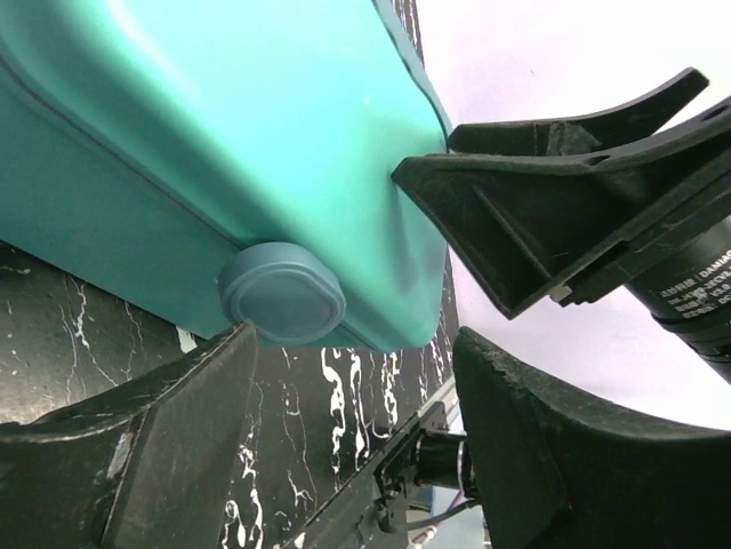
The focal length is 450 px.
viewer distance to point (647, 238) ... 14.7 cm
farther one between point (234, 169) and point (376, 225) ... Point (376, 225)
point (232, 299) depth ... 14.1 cm
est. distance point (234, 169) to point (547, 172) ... 10.8 cm
